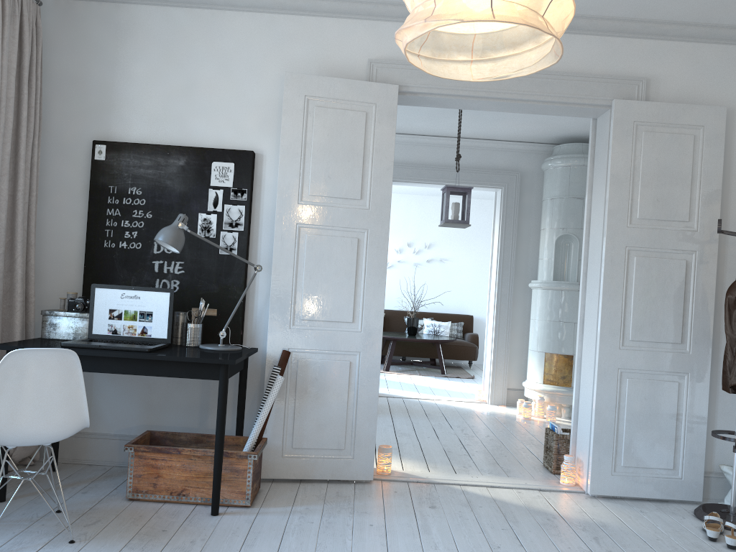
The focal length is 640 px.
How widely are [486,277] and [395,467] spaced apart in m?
7.10

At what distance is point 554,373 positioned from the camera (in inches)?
247

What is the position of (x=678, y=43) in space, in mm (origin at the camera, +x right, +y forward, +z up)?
(1865, 3832, 1469)

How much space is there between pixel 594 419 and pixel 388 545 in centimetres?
157

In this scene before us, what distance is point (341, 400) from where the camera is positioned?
370 centimetres

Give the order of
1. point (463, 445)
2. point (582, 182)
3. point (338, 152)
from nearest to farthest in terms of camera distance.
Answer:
point (338, 152) < point (463, 445) < point (582, 182)

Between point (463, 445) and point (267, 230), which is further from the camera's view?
point (463, 445)

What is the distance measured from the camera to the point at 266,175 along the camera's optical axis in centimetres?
381

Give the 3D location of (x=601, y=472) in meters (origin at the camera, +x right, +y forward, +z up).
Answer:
(1.37, 3.73, -1.08)

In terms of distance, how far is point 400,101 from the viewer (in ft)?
13.0

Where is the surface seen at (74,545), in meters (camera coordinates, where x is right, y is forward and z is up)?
(-1.21, 2.64, -1.07)

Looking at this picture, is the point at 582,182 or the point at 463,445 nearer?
the point at 463,445

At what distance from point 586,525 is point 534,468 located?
1025 mm

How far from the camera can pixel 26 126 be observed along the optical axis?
138 inches

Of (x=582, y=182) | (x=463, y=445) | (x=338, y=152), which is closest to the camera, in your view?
(x=338, y=152)

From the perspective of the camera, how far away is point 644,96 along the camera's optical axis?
12.4 feet

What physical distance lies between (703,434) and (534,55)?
321 cm

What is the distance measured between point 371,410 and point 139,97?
2.31 metres

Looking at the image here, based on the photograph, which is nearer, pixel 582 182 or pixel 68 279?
pixel 68 279

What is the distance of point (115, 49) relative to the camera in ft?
12.5

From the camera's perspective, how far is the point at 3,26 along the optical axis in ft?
10.9

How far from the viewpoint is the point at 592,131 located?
13.5 feet

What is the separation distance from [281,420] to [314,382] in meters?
0.29
